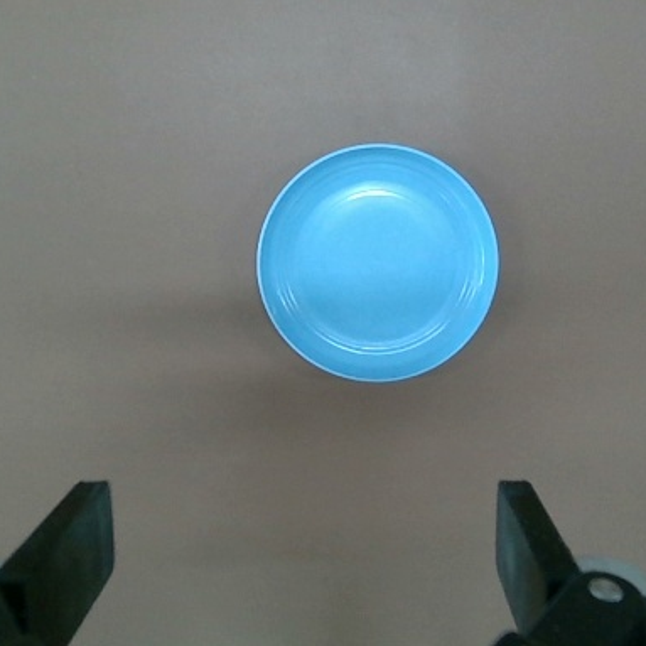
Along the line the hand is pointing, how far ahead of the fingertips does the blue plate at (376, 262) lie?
39.1 cm
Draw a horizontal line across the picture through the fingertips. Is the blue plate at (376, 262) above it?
yes
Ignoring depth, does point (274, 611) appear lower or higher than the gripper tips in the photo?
lower
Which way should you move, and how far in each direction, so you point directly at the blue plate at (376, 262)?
3.4 cm right / 1.6 cm up
